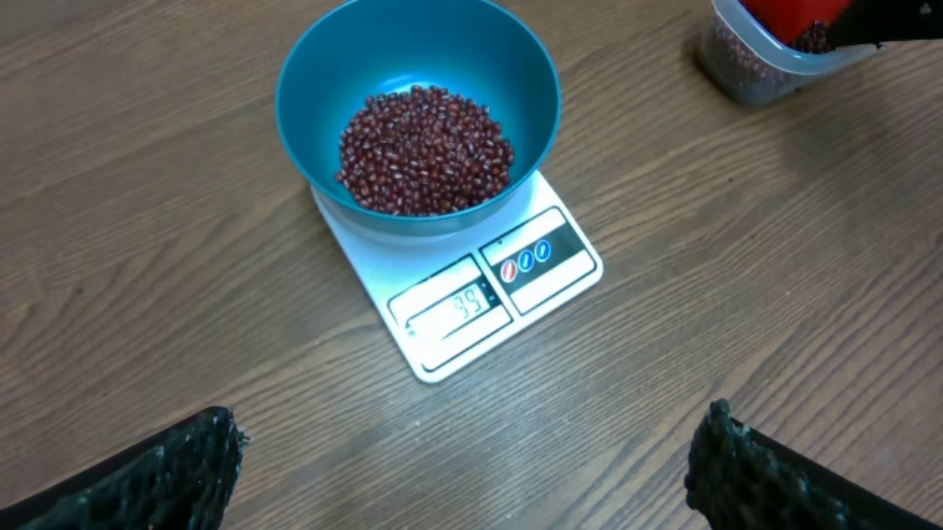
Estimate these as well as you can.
the white kitchen scale near x=485, y=296 depth	0.33m
